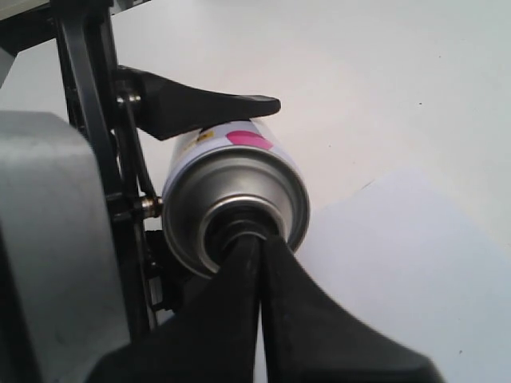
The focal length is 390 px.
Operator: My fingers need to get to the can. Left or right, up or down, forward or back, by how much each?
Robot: 0.008 meters left, 0.025 meters up and 0.021 meters forward, relative to the hand.
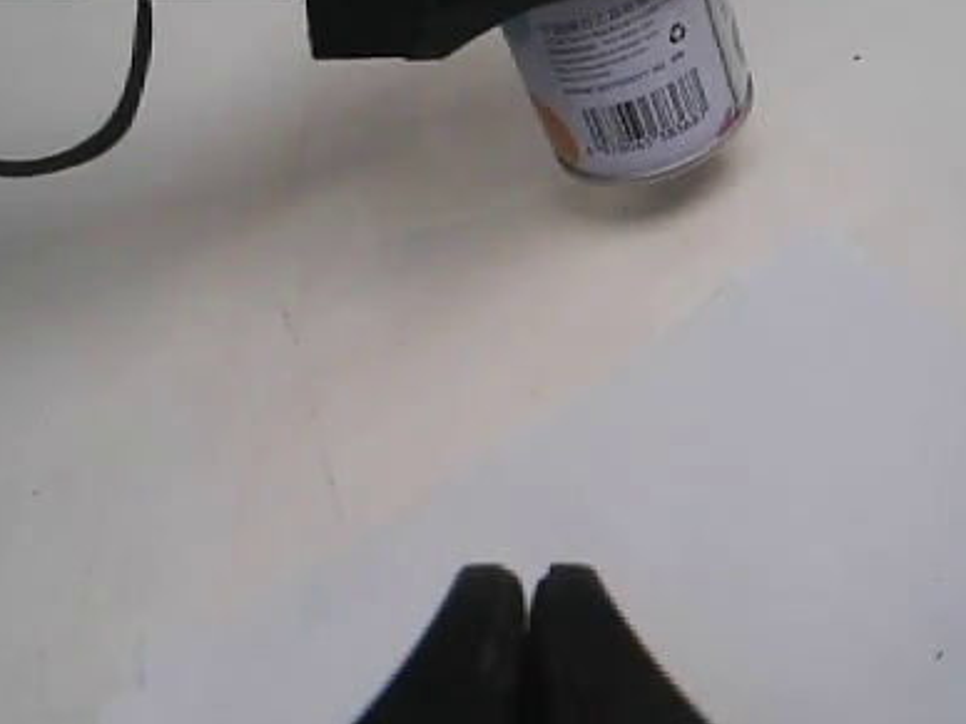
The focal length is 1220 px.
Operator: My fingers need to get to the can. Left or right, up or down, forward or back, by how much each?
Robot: 0.035 meters right, 0.037 meters up and 0.235 meters forward, relative to the hand.
